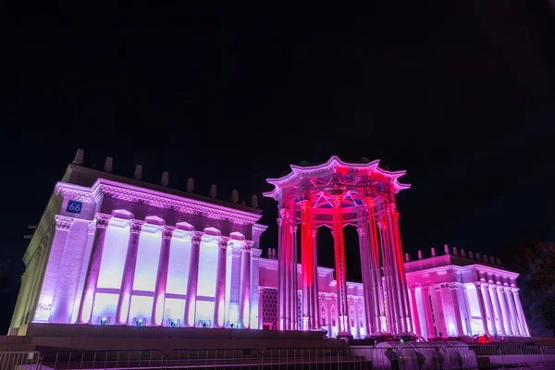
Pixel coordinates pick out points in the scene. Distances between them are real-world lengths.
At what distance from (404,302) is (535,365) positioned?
9787 mm

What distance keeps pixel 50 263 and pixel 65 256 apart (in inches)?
36.2

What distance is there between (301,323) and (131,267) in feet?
44.1

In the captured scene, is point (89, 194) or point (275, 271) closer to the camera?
point (89, 194)

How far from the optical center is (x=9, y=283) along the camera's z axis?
4941cm

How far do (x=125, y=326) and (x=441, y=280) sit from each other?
129ft

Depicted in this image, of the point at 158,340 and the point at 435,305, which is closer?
the point at 158,340

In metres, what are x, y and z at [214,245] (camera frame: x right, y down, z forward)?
(-5.36, 5.12, 30.19)

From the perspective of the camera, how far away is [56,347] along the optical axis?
16.3 metres

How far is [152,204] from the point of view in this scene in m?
27.2

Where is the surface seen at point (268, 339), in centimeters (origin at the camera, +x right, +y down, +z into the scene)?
(-55, 956, 2216)

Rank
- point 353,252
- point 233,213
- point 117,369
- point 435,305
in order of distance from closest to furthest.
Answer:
point 117,369 < point 233,213 < point 435,305 < point 353,252

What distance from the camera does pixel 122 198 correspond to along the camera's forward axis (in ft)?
84.9

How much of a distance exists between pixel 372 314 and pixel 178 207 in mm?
18298

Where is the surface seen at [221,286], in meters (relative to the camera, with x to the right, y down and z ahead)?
(-4.42, 8.00, 28.19)

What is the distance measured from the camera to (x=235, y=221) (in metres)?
30.9

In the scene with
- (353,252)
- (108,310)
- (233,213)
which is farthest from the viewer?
(353,252)

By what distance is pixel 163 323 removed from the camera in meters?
26.3

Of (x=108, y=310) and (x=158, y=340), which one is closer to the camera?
(x=158, y=340)

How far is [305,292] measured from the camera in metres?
28.4

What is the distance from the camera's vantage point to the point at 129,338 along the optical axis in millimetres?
18438

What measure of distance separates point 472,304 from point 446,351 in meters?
31.5

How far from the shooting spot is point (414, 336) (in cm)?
2752
